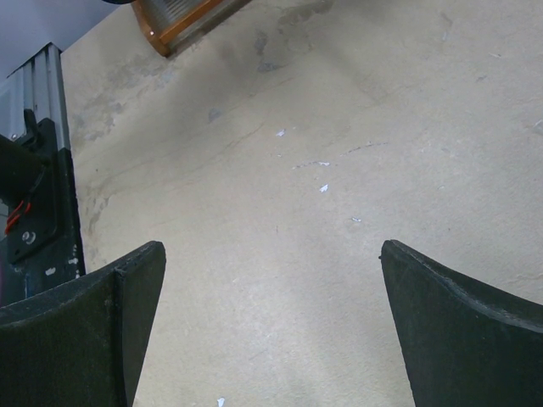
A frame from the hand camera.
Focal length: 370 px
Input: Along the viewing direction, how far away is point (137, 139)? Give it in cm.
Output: 40.4 cm
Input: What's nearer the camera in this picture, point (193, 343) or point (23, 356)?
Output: point (23, 356)
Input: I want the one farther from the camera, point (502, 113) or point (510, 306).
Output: point (502, 113)
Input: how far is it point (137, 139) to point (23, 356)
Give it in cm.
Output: 36.5 cm
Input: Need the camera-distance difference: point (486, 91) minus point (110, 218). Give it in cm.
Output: -11.1 cm
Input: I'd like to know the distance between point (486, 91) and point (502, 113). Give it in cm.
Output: 2.2 cm
